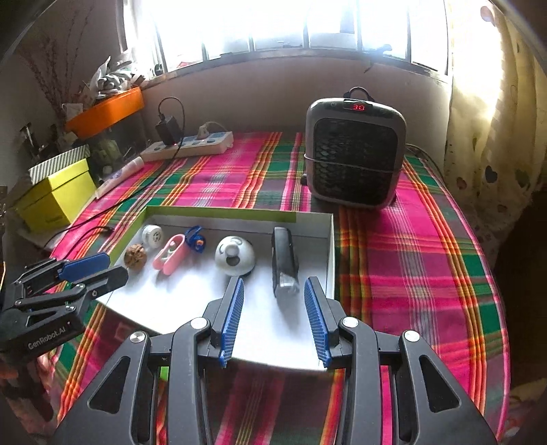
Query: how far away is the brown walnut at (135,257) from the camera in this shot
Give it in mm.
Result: 203 millimetres.
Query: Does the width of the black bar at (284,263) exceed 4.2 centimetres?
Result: Nope.
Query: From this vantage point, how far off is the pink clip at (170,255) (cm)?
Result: 21.7 centimetres.
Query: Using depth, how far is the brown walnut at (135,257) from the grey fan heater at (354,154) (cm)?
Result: 27.0 centimetres.
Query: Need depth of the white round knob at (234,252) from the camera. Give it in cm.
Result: 19.8 centimetres.
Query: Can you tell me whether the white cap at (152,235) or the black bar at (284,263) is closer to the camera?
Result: The black bar.
